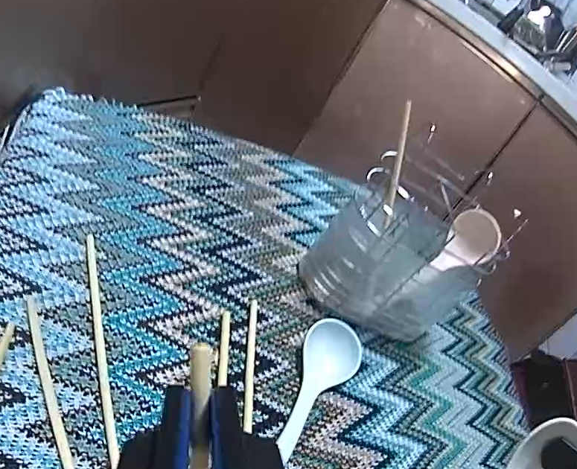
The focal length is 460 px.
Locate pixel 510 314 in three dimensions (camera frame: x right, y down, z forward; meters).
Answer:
(0.634, 0.205, 1.170)

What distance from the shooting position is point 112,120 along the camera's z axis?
0.447 m

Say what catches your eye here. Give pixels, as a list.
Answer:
- chopstick (201, 446)

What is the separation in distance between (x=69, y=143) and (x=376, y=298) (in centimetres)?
31.0

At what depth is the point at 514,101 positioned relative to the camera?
3.276ft

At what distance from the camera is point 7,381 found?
21.2 cm

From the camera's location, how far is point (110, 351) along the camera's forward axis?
0.871ft

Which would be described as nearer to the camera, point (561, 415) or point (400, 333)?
point (400, 333)

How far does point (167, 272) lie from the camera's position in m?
0.337

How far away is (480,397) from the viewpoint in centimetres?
43.6

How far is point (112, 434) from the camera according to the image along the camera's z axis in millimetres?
221

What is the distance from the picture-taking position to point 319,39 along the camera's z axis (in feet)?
3.015

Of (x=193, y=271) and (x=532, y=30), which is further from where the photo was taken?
(x=532, y=30)

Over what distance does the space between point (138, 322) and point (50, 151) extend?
19.4cm

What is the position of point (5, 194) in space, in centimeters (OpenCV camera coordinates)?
(-21.8, -3.6, 30.7)

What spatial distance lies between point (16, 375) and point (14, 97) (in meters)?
0.314

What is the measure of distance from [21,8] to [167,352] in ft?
1.093

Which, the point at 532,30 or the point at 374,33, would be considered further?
the point at 532,30
